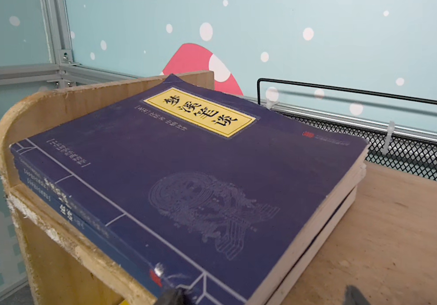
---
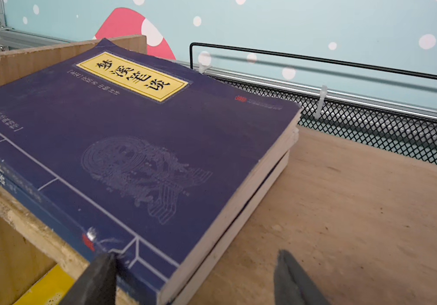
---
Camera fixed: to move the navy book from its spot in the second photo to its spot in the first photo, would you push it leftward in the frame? no
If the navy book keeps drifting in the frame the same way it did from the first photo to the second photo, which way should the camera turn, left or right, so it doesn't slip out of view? left
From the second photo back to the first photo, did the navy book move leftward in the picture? no
